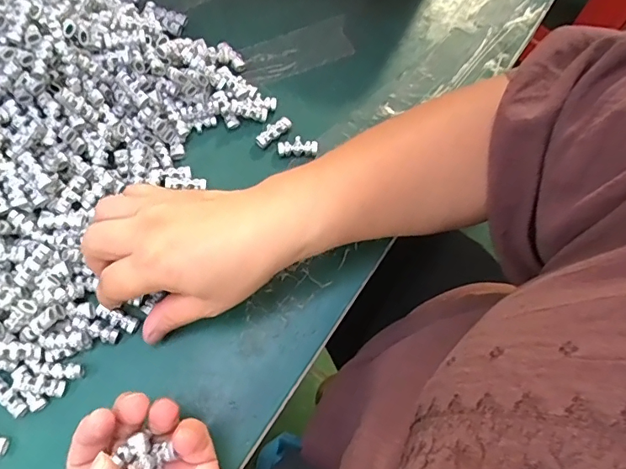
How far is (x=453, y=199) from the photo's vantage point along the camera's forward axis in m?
0.308

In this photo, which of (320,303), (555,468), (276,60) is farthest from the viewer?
(276,60)

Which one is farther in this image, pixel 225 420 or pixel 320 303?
pixel 320 303

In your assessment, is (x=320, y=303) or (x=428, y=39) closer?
(x=320, y=303)

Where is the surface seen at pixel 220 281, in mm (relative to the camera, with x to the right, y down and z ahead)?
(-53, 27, 259)

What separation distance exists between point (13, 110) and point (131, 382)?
204 millimetres

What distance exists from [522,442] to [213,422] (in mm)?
172

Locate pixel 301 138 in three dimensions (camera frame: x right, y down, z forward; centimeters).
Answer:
(-1.0, -7.4, 36.8)

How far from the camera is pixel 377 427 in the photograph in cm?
32.5

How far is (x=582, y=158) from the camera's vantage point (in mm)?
277

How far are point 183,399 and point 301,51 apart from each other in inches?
11.44

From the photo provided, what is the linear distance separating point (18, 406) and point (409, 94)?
363 millimetres

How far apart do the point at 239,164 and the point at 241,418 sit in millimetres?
185

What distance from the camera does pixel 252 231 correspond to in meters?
0.263

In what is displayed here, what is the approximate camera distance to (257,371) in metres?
0.303

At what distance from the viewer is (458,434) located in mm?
225

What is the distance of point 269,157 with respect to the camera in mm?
366

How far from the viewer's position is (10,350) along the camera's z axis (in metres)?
0.270

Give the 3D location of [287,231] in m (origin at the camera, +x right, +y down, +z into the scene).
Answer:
(-0.015, -0.002, 0.267)

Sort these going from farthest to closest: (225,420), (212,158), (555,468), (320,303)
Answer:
1. (212,158)
2. (320,303)
3. (225,420)
4. (555,468)

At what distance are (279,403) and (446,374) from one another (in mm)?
104

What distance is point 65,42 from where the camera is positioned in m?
0.317

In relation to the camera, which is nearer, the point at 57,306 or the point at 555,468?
the point at 555,468
